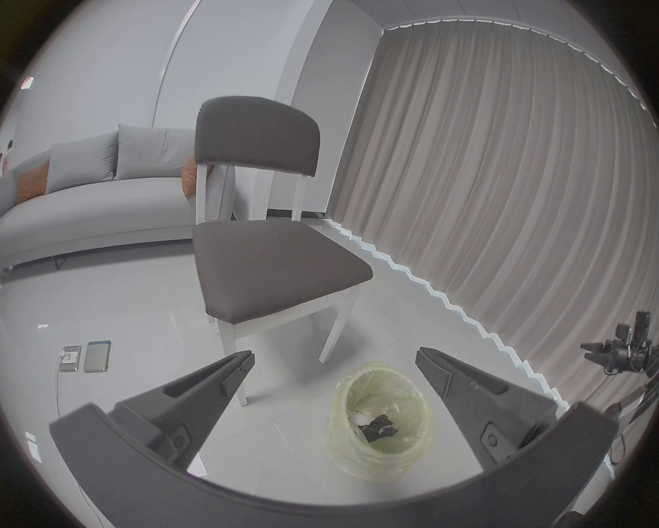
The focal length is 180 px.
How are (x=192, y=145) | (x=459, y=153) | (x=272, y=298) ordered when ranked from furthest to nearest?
(x=459, y=153) → (x=192, y=145) → (x=272, y=298)

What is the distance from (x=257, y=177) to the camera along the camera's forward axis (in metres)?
0.996

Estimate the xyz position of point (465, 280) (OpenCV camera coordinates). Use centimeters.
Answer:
(107.1, 11.9, 119.0)

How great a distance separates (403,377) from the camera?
1.333 feet

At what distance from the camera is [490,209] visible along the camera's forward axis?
1035 millimetres

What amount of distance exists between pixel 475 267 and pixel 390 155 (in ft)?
4.334

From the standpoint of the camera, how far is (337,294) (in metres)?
0.415

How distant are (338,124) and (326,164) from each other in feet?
1.667

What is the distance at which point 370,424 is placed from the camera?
14.59 inches

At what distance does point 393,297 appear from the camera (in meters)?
1.199

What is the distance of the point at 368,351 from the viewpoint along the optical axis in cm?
74.4

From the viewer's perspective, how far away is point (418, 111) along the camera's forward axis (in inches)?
49.71

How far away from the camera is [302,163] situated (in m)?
0.523

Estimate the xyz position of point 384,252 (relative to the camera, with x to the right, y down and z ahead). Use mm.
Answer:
(565, -135, 1797)

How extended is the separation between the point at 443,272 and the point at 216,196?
171.8 centimetres

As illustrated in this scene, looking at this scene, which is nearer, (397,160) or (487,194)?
(487,194)

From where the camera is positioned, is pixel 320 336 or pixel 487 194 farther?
pixel 487 194

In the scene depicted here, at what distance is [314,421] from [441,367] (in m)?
0.593

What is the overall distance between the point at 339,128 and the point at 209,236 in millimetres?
2182

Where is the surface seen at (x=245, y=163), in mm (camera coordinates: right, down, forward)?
(-233, -281, 421)

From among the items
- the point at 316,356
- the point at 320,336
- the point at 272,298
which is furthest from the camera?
the point at 320,336

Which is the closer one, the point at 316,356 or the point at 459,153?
the point at 316,356

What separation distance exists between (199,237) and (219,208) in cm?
66.2
